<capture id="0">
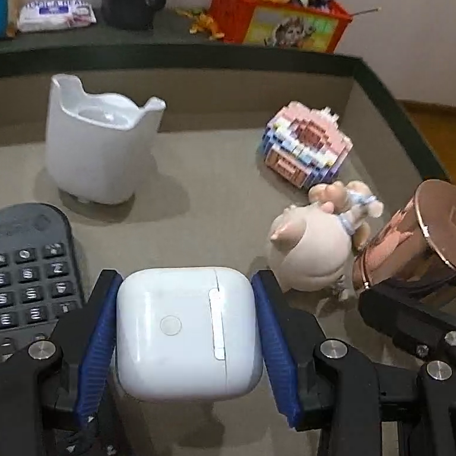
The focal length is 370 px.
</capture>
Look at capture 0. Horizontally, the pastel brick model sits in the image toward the right.
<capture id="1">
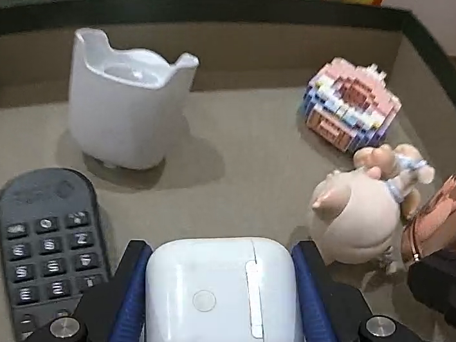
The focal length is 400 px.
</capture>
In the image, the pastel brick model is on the right.
